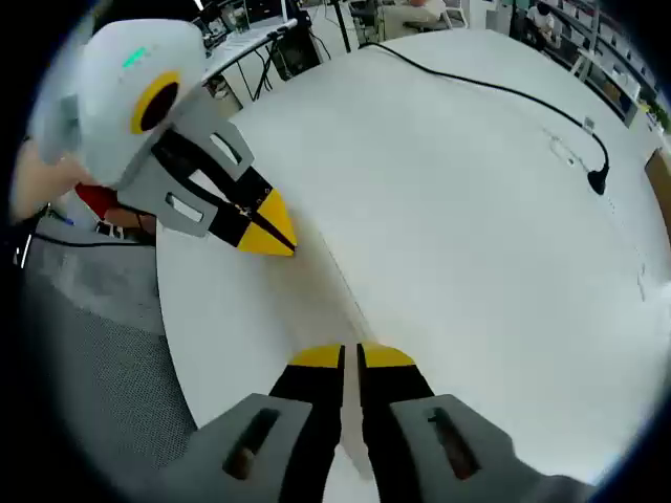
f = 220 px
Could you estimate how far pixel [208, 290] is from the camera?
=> 221 millimeters
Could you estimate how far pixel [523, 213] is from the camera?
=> 175 millimeters
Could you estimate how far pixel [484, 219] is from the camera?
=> 184 millimeters
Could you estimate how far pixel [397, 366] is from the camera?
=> 88 millimeters
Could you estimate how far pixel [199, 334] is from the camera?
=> 199 millimeters
